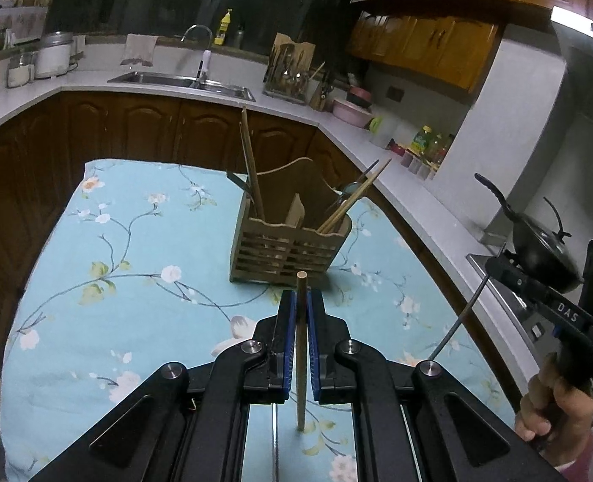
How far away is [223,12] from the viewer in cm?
120.1

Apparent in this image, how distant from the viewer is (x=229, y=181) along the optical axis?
0.593 m

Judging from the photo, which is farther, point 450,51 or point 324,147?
point 324,147

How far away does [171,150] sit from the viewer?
3.842ft

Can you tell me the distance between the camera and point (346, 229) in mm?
355

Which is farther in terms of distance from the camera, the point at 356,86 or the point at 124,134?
the point at 356,86

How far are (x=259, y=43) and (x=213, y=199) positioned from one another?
156.8cm

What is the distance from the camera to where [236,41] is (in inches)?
52.12

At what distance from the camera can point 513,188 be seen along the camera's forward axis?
64.0 cm

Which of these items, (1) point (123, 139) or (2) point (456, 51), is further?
(1) point (123, 139)

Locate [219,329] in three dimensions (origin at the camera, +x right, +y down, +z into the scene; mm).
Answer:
(-99, 113, 312)

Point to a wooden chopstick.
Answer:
(300, 351)

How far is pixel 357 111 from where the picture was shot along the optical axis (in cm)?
153.1

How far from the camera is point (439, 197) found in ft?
3.109

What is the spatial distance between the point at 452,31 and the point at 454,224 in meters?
0.891

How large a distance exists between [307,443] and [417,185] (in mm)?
1013

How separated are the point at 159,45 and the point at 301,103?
1069mm

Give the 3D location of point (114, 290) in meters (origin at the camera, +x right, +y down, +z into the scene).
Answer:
(-0.244, 0.068, 0.284)

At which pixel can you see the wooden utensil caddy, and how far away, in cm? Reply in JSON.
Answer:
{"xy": [288, 245], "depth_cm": 35.2}
